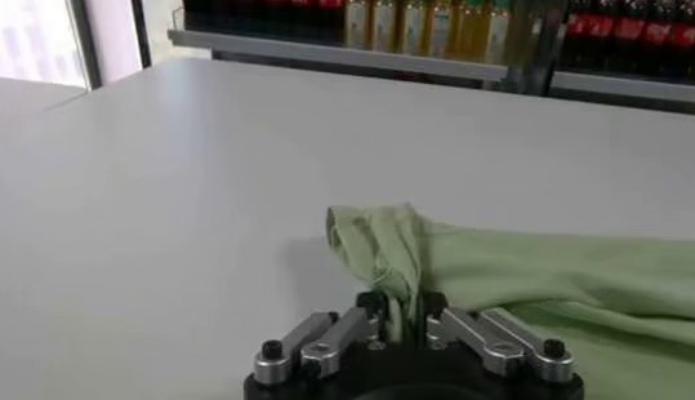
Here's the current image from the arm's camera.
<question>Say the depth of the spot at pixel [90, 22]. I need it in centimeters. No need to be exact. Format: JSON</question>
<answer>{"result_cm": 180}</answer>
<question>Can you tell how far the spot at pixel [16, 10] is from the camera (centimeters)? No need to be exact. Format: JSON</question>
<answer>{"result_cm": 179}</answer>
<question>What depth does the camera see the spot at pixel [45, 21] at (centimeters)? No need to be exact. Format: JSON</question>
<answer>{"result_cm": 180}</answer>
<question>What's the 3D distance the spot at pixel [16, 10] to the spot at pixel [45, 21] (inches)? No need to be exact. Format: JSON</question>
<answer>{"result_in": 4}</answer>
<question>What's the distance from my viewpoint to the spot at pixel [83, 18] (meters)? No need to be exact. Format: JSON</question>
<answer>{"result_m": 1.77}</answer>
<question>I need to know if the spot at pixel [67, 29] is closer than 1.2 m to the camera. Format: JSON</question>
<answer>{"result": false}</answer>
